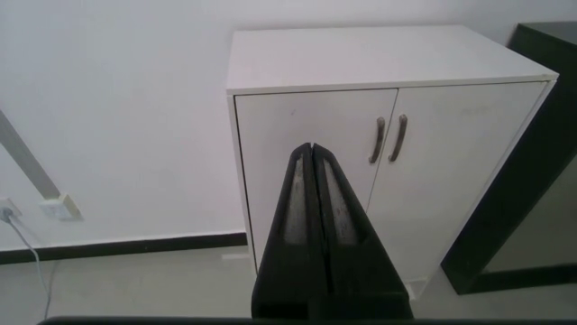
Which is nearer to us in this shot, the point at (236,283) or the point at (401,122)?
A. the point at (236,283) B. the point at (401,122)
B.
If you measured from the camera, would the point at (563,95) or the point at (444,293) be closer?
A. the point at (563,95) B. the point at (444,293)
A.
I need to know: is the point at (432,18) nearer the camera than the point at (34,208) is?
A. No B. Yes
B.
